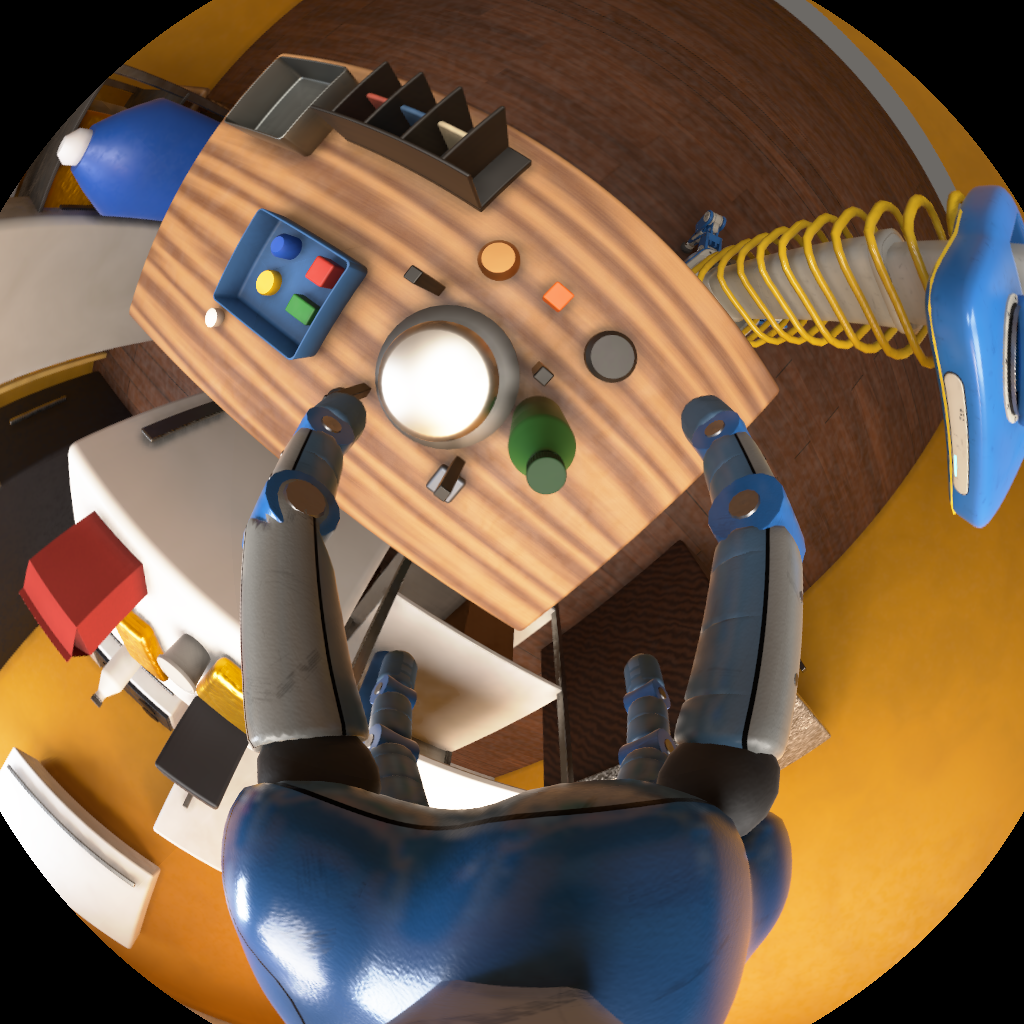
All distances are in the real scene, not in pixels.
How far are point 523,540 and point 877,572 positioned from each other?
7.212 ft

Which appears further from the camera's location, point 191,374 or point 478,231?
point 191,374

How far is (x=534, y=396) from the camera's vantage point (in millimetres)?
441

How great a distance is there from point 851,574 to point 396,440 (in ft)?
7.887

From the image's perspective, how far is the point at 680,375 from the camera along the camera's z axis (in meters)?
0.425

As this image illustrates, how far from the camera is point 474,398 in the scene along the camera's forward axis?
37.9 centimetres

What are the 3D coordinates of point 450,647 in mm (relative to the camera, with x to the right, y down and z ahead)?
(-156, 344, 854)

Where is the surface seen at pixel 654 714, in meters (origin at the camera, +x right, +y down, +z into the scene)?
(0.057, 0.082, 0.120)

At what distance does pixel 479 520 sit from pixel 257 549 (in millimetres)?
484

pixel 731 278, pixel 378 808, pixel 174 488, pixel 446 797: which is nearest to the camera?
pixel 378 808

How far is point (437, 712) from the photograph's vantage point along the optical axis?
100.8cm

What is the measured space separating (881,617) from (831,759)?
0.783 m

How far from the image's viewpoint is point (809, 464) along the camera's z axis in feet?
4.283

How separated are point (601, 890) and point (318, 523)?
0.070m

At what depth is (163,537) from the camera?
400 mm

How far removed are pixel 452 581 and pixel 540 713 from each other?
2.028 meters

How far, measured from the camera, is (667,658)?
3.742 feet

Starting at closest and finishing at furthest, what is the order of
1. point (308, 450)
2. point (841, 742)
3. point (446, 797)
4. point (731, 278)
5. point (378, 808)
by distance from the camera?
point (378, 808), point (308, 450), point (446, 797), point (731, 278), point (841, 742)

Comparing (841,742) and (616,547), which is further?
(841,742)

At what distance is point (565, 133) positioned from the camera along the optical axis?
771mm

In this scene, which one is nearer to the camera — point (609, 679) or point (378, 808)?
point (378, 808)

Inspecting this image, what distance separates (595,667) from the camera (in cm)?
141.5

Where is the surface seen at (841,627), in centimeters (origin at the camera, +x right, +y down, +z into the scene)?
(182.8, 64.1, 131.0)
